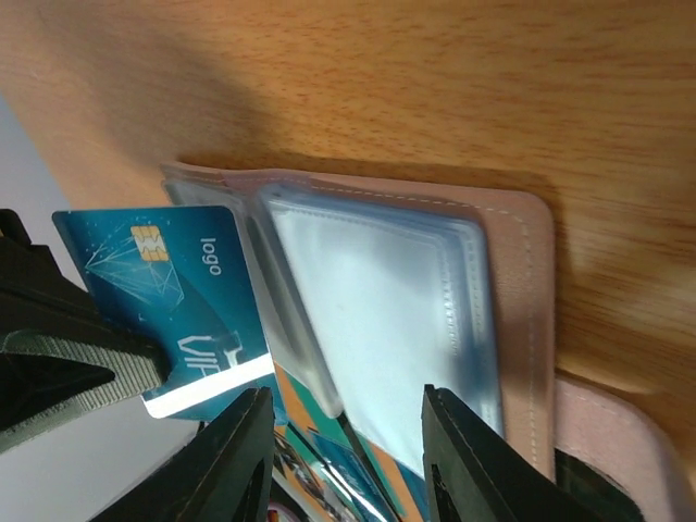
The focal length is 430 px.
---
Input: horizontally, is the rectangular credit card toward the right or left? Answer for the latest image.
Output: left
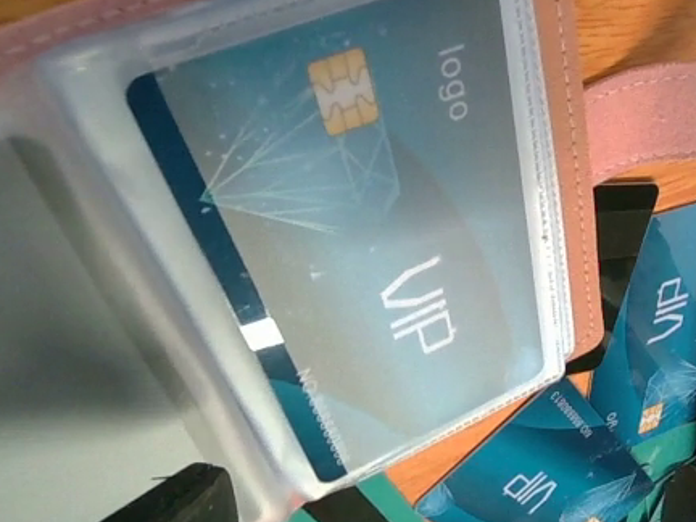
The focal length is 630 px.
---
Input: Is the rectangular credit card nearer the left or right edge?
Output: right
